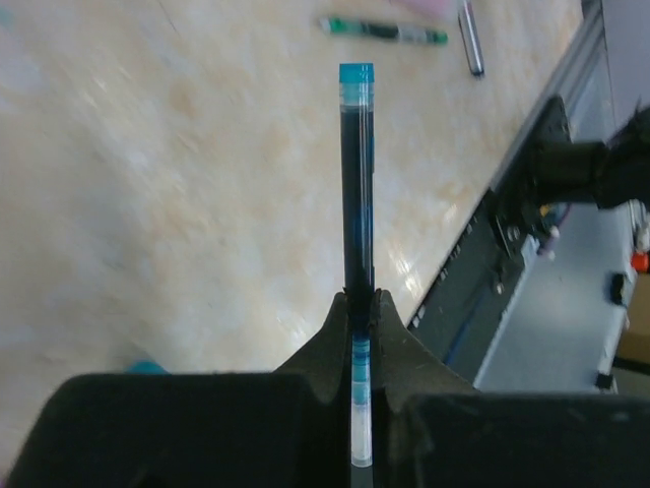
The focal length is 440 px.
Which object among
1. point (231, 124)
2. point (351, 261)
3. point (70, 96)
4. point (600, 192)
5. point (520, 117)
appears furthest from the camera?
point (520, 117)

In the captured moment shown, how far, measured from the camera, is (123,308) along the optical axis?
181mm

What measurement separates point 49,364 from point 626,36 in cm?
73.5

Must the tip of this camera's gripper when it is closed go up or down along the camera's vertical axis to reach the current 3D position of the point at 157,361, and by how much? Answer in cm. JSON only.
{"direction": "down", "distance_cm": 3.0}

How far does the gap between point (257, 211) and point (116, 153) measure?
68mm

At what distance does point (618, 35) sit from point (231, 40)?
620 millimetres

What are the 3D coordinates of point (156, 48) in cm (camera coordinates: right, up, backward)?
(-6.6, 7.7, -17.9)

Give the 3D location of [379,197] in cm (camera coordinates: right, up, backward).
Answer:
(3.5, 3.0, -28.2)

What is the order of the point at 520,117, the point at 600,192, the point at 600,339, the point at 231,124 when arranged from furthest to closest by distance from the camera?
1. the point at 600,339
2. the point at 520,117
3. the point at 600,192
4. the point at 231,124

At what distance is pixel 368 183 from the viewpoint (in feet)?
0.417

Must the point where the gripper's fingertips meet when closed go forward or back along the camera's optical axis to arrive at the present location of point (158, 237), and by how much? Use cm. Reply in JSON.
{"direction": "forward", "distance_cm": 3.9}

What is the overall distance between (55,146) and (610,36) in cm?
70.2

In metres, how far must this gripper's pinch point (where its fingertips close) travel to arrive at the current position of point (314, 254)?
0.102

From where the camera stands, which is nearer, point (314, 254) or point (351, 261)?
point (351, 261)

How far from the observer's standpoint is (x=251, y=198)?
21.6 cm

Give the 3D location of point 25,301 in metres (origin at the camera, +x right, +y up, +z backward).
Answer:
(-0.102, -0.020, -0.159)

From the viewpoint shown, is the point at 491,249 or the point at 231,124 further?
the point at 491,249

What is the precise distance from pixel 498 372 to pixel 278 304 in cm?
29.3

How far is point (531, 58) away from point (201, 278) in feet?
1.315

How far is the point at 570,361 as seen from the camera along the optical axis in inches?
23.40

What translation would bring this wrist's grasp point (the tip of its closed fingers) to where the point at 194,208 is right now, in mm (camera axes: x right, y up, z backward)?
(-70, 35, -49)

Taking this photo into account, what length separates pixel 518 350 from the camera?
456mm

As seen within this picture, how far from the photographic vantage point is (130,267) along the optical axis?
0.181 meters

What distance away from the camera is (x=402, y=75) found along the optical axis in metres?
0.287

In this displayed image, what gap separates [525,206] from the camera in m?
0.417

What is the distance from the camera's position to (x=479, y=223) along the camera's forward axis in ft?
1.235

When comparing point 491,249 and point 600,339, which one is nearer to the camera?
point 491,249
